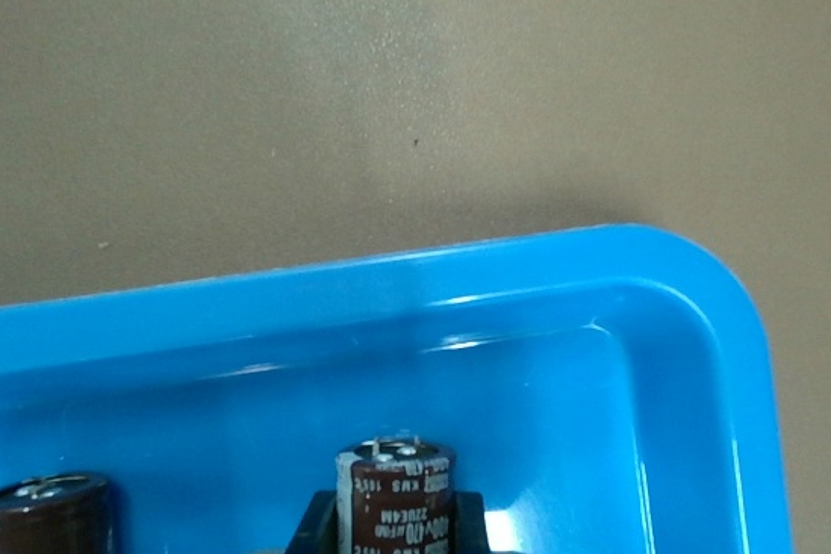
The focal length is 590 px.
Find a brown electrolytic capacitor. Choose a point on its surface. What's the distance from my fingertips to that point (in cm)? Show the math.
Where the fingertips would meet: at (396, 546), depth ≈ 16.4 cm
Brown electrolytic capacitor: at (395, 538), depth ≈ 13.3 cm
Forward = object depth - fingertip depth = 13.3 - 16.4 = -3.1 cm
Right of the fingertips ≈ 0.2 cm
Down from the fingertips ≈ -1.4 cm
Total distance = √(forward² + right² + down²) = √((-3.1)² + 0.2² + (-1.4)²) = 3.4 cm
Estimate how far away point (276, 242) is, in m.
0.162
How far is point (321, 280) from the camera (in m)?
0.130
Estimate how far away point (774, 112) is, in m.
0.172
